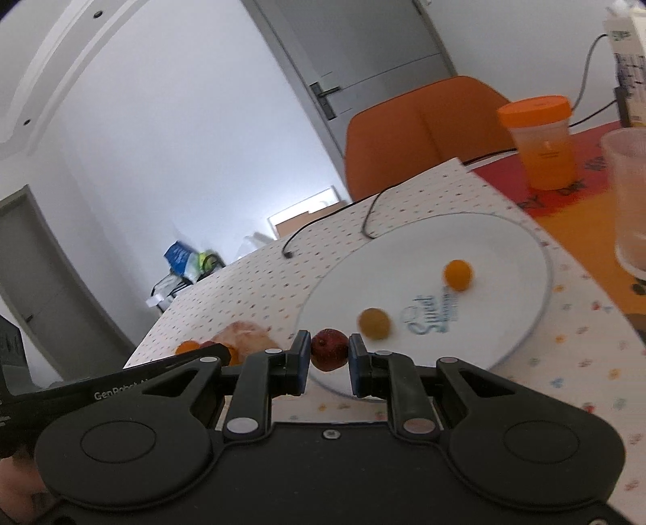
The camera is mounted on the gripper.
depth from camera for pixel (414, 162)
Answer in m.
About 0.672 metres from the camera.
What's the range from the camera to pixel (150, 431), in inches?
Somewhere near 1.9 inches.
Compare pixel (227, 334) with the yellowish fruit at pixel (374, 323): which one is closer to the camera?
The yellowish fruit at pixel (374, 323), it seems.
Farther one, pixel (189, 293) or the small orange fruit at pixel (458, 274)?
Pixel (189, 293).
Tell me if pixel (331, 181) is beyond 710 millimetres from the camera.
yes
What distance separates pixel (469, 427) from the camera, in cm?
5.3 centimetres, roughly.
